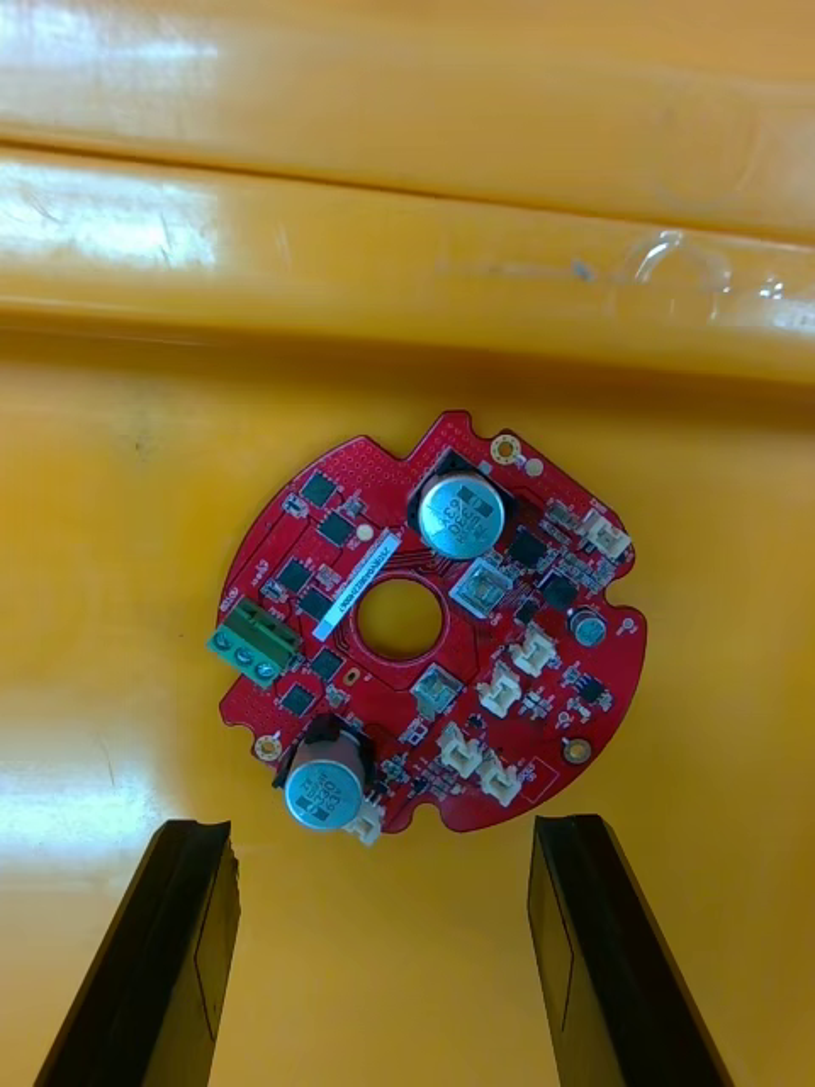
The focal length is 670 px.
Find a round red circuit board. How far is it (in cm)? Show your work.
Position in the image: (433, 620)
Opposite edges: (351, 731), (561, 471)
Size in the image = √((561 − 351)² + (731 − 471)²) = 334 px
Physical size ≈ 7.4 cm
Depth = focal length × physical size ÷ size in the image = 670 × 7.4 ÷ 334 = 14.8 cm
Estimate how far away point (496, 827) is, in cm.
17.1
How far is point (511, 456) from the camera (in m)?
0.138
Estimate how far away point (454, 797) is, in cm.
15.9
